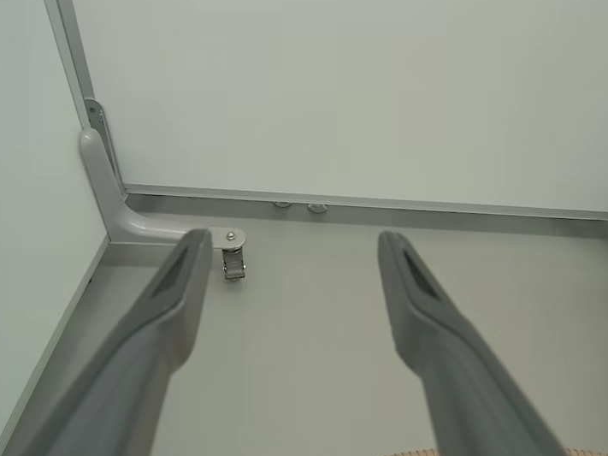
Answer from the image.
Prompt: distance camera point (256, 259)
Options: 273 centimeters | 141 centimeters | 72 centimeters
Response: 72 centimeters

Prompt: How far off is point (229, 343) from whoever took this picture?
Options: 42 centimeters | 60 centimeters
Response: 60 centimeters

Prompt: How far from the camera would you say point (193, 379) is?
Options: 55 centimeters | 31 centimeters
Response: 55 centimeters

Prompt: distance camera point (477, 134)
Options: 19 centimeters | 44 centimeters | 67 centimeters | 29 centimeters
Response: 67 centimeters

